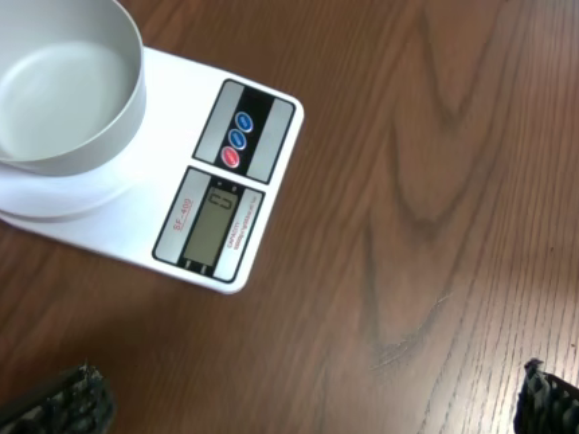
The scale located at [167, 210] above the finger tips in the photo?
yep

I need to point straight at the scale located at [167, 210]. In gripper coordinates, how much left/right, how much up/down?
left: 9.9 centimetres, then down: 3.6 centimetres

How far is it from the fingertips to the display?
22.3 centimetres

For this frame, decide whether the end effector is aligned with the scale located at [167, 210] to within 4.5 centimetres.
nope

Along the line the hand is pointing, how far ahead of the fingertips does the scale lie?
19.8 centimetres

